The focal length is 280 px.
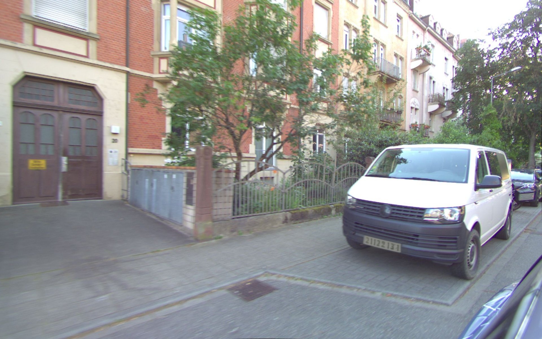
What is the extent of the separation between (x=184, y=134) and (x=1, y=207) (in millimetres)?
5656

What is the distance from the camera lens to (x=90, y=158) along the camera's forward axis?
942 cm

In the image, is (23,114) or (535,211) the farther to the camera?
(535,211)

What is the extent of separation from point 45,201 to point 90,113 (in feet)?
9.81

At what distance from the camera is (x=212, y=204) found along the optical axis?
540 centimetres

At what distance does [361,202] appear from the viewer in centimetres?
446

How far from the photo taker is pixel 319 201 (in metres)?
8.14

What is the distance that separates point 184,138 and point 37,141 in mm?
5286

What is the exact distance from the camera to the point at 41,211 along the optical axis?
7.22 meters

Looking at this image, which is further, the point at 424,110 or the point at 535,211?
the point at 424,110

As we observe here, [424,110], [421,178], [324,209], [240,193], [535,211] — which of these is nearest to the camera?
[421,178]

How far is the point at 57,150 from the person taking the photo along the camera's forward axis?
28.9 feet

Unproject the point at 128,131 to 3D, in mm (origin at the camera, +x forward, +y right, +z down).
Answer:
(10091, -4994, -1196)

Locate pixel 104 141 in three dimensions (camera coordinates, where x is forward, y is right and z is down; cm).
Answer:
(952, -553, -82)

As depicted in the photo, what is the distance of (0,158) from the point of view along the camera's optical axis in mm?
7809

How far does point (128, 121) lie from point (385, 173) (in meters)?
8.91

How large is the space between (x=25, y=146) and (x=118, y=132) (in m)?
2.53

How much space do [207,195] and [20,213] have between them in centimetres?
522

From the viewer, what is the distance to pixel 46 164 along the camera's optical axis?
28.3 feet

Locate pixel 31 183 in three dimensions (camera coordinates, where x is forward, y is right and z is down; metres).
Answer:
(8.41, -7.08, 0.49)

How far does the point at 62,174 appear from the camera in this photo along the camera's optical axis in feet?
29.2

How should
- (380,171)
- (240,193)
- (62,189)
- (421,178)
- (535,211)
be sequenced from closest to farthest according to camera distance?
(421,178)
(380,171)
(240,193)
(62,189)
(535,211)

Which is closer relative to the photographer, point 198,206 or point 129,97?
point 198,206
